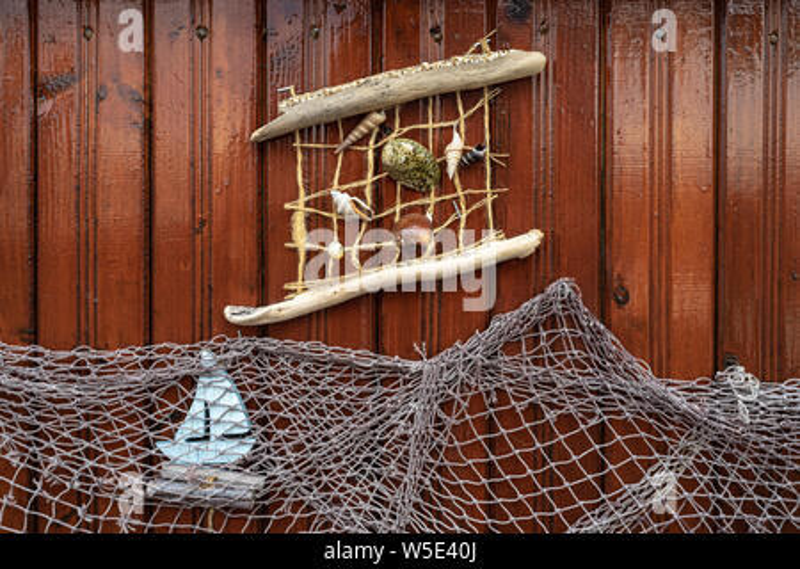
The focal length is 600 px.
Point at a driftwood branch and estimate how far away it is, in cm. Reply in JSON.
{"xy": [388, 280], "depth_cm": 65.5}
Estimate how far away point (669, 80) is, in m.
0.676
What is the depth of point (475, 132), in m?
0.671
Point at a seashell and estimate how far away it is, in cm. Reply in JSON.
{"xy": [411, 164], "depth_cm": 64.5}
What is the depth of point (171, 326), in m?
0.675
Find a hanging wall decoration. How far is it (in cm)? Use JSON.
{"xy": [395, 180], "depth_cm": 66.3}
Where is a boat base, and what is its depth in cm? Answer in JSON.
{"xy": [205, 488], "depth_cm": 65.1}
